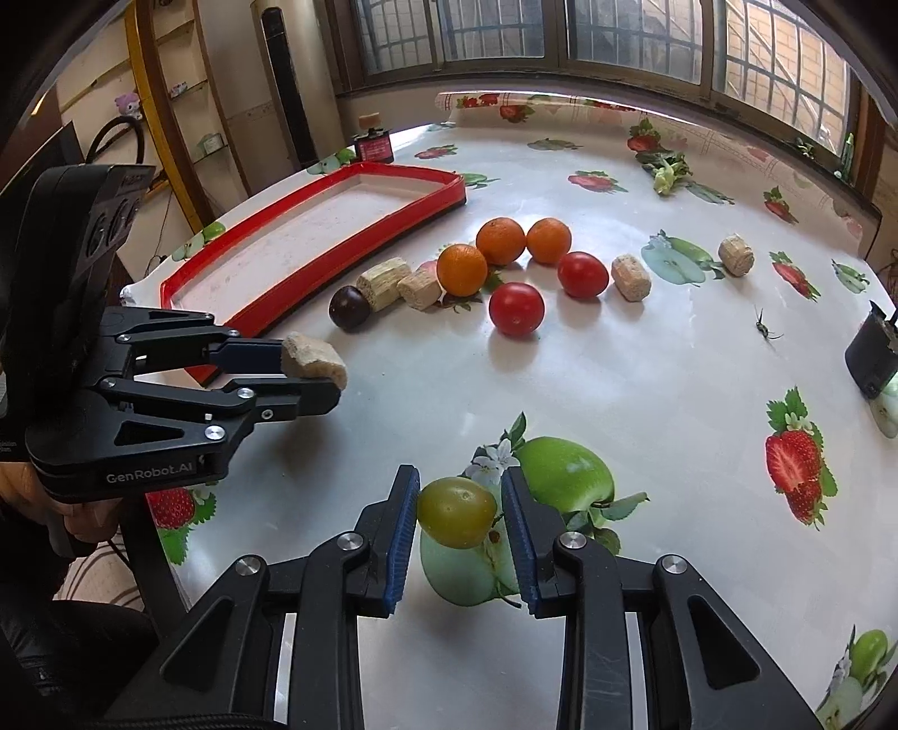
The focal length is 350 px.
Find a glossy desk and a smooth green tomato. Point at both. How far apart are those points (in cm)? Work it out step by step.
Glossy desk: at (645, 393), depth ≈ 16.7 cm
Smooth green tomato: at (456, 511), depth ≈ 10.2 cm
Gap in the image plane ≈ 10.7 cm
Depth gap = 16.7 - 10.2 = 6.5 cm
Straight-line distance = √(gap in the image plane² + depth gap²) = √(10.7² + 6.5²) = 12.5 cm
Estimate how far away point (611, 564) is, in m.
0.07
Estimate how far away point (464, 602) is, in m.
0.12
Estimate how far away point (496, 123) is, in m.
0.55
